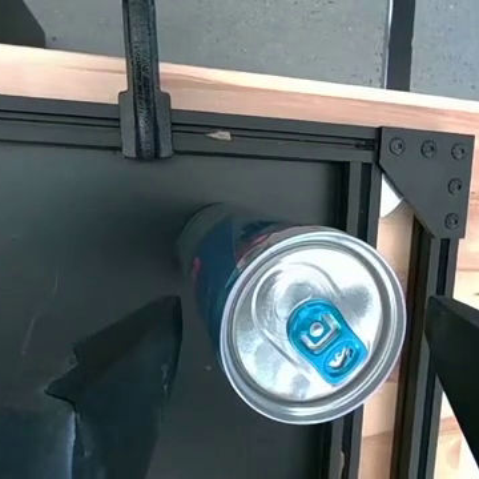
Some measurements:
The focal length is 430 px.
To back away from the corner bracket, should the gripper move toward the left or right side of the image?
Answer: left
From the camera's view, does the corner bracket add to the count of things on the gripper's right side?
Answer: yes
